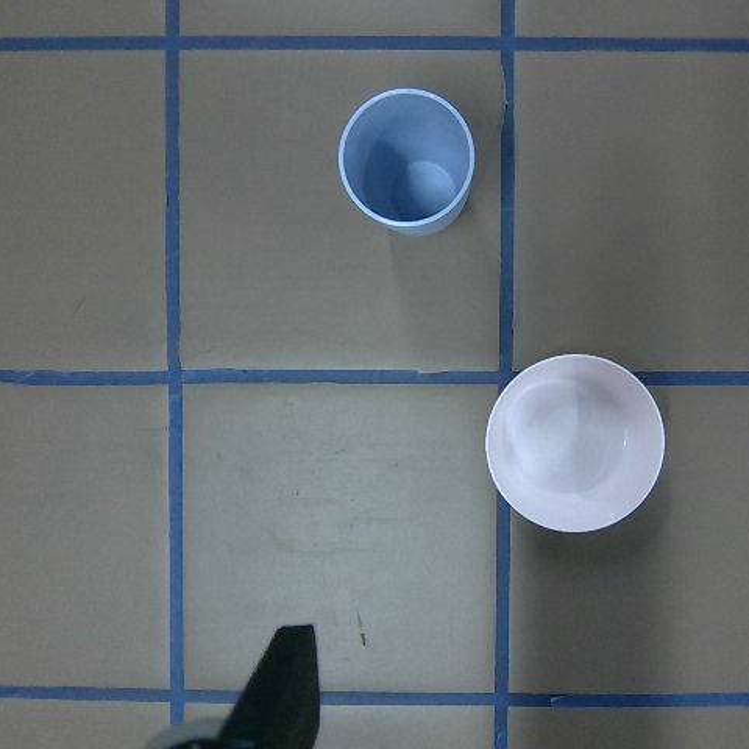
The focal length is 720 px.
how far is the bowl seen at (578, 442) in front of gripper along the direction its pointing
Approx. 0.36 m.
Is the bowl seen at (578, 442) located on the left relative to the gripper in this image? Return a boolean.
false
